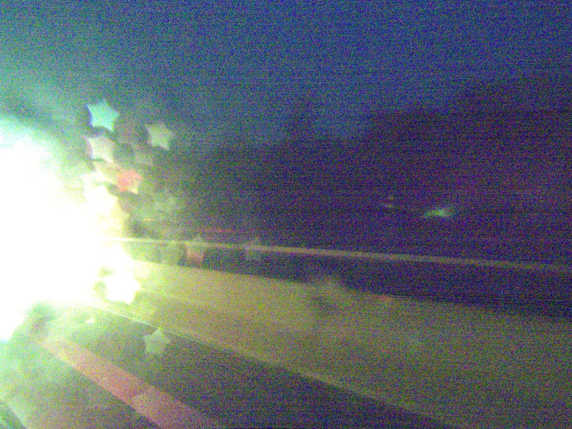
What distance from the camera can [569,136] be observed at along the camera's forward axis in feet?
81.8

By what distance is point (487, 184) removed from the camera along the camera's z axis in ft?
90.8

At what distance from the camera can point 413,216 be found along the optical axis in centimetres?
3295

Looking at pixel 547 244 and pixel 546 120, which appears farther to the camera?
pixel 546 120

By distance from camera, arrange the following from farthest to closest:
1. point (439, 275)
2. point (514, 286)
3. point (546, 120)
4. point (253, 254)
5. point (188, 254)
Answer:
point (546, 120) > point (188, 254) > point (253, 254) > point (439, 275) > point (514, 286)

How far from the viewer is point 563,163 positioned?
26.2 metres

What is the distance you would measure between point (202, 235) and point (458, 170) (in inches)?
989

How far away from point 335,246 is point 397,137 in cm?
2991

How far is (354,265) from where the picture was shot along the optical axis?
5.15m

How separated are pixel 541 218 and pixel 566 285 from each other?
2535 cm

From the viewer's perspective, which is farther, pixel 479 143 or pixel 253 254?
pixel 479 143

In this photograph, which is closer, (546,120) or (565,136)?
(565,136)

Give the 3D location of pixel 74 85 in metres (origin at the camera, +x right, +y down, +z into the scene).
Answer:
(-0.79, -0.47, 1.29)

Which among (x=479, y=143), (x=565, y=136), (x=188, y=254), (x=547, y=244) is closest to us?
(x=188, y=254)

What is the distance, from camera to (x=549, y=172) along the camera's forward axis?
2671cm

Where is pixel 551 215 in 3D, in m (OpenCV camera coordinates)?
(17.23, 0.08, 24.21)

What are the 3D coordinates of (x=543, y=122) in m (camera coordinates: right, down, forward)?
(19.34, -6.73, 27.90)

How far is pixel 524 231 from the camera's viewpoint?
21535 mm

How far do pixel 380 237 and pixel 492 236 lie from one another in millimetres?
5926

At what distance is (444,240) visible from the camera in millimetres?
23166

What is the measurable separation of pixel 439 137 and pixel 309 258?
100 feet

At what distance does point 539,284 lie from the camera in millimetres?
3886

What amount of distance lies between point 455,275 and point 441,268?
0.61 ft
